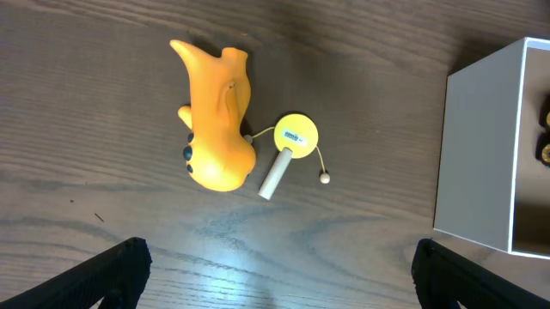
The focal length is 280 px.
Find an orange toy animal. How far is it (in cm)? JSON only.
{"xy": [218, 153], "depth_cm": 25.2}
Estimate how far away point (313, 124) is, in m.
0.317
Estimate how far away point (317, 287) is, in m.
0.313
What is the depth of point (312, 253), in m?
0.315
